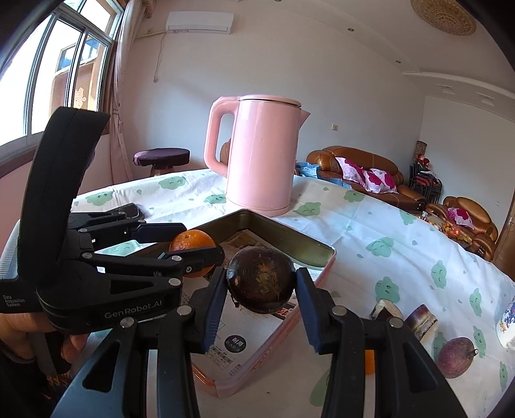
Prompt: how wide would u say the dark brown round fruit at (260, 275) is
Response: Something like 4 cm.

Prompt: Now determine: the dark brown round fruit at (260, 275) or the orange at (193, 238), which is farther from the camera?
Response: The orange.

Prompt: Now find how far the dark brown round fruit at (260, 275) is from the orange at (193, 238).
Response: Just about 9 cm.

